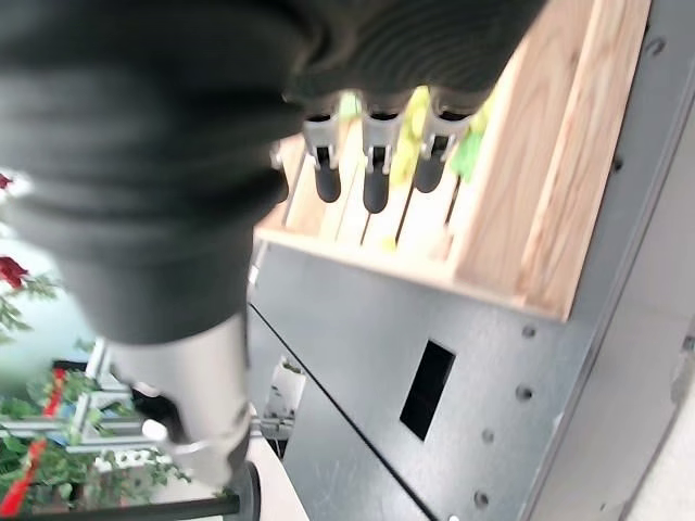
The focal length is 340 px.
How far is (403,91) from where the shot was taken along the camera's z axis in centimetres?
7.7

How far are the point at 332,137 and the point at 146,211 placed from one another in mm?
104

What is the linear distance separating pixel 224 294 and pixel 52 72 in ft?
0.134

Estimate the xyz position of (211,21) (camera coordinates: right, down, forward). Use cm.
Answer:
(-1.5, -3.1, 4.2)

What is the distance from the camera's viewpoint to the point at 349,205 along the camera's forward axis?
0.438 metres

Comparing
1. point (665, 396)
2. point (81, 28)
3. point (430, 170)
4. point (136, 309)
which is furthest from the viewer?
point (665, 396)

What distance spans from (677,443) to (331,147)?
0.820 feet

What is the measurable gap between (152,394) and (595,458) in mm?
242

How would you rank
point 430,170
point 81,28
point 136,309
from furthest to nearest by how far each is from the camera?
1. point 430,170
2. point 136,309
3. point 81,28

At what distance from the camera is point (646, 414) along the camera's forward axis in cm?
19.4

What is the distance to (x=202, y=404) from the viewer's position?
8.1cm

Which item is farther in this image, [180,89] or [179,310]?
[179,310]

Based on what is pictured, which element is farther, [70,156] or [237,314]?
[237,314]

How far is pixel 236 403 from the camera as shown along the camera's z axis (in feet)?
0.288

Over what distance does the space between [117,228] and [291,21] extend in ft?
0.130

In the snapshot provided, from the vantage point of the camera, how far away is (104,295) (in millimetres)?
60

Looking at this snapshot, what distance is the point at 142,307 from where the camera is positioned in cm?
6.2

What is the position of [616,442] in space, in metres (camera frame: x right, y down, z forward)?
(0.165, 0.095, 0.197)

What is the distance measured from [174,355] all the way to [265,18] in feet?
0.200

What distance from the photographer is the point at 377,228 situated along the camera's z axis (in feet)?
1.263

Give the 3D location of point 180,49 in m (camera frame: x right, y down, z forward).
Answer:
(-0.018, -0.028, 0.042)

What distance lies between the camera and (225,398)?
84 millimetres

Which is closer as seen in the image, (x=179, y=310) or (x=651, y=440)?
(x=179, y=310)
